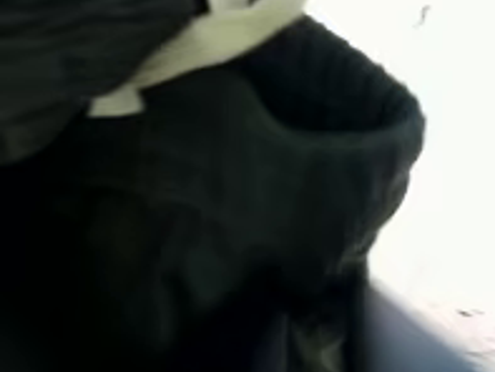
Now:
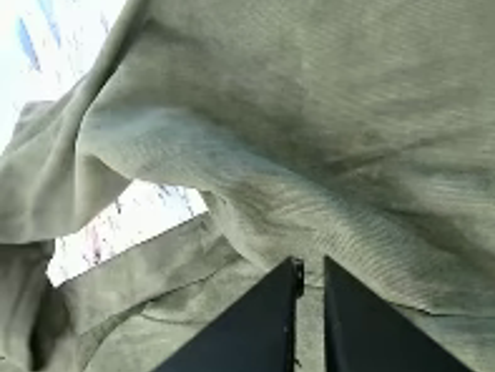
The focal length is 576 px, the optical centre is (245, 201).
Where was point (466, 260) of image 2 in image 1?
out of view
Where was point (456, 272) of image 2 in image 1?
out of view
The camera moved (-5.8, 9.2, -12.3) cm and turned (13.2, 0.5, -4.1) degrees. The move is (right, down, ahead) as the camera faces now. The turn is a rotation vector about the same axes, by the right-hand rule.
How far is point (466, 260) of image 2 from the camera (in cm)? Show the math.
Same point in image 1: out of view, so can't triangulate
Depth ≈ 26.4 cm
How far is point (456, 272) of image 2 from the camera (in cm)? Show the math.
Same point in image 1: out of view, so can't triangulate
Depth ≈ 26.4 cm
